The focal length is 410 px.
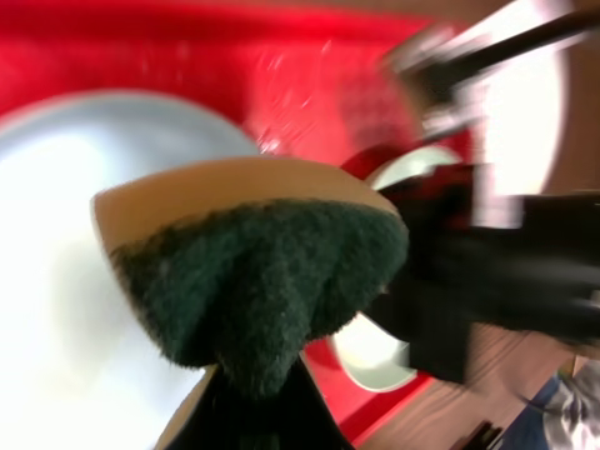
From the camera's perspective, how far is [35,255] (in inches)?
6.01

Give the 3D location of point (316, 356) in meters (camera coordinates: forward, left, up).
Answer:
(0.285, -0.011, -0.092)

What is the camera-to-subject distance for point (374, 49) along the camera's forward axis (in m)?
0.27

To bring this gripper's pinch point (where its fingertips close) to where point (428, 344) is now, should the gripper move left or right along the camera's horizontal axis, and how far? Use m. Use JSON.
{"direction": "right", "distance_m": 0.059}

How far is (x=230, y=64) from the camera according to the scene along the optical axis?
19.8cm

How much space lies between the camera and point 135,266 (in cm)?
6.6

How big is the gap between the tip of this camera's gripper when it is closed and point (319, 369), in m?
0.21

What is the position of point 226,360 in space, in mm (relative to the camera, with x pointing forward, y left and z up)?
(72, 13, -24)

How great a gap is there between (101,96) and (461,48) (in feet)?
0.45

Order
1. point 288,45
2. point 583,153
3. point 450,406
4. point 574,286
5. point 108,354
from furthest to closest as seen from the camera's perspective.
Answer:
1. point 583,153
2. point 450,406
3. point 288,45
4. point 108,354
5. point 574,286

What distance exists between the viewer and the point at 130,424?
0.19m

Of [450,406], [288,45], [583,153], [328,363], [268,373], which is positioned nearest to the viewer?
[268,373]

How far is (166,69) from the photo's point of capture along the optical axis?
0.18 m

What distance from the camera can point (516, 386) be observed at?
1.933 ft

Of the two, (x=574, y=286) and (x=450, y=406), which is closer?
(x=574, y=286)

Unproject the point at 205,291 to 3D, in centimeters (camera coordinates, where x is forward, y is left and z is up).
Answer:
(7.0, 1.7, -1.2)

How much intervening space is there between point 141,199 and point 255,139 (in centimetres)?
14.5

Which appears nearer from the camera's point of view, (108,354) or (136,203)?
(136,203)

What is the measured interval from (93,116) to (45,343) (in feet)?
0.32

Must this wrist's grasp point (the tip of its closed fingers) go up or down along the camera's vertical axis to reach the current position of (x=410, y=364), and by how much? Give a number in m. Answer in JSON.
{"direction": "down", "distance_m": 0.022}

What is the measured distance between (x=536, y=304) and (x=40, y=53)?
20.4 centimetres

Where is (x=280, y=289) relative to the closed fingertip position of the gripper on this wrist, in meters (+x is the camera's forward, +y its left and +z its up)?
(-0.023, -0.006, 0.023)

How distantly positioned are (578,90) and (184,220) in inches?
23.23

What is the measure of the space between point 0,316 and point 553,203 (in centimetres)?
21.8

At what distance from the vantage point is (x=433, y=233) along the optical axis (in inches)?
6.56

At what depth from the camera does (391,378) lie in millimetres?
327
